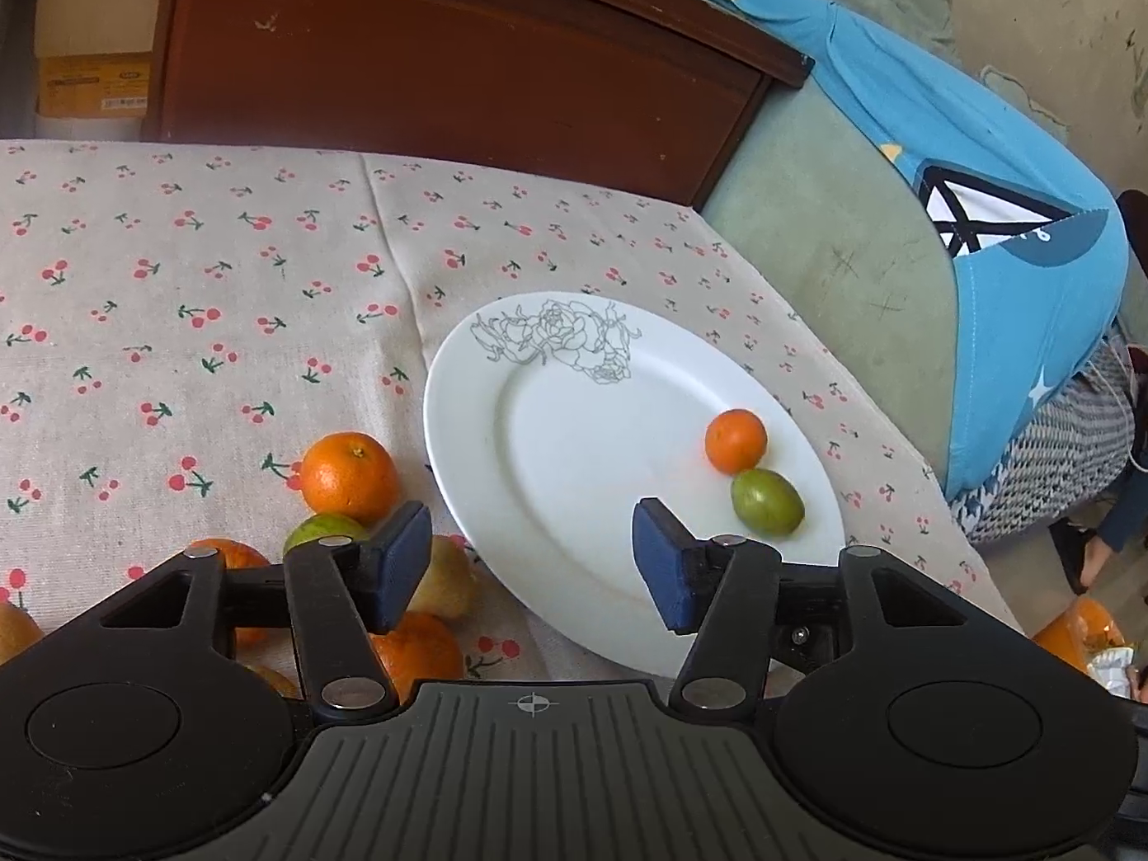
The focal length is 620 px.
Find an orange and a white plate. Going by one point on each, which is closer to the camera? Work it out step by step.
Orange: at (349, 473), depth ≈ 18.3 cm
White plate: at (564, 406), depth ≈ 27.0 cm
Compare the depths: 18.3 < 27.0
Answer: orange
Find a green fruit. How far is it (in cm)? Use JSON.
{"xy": [770, 507], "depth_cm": 24.7}
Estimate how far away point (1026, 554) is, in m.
0.821
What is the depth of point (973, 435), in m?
0.312
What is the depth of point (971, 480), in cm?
32.8
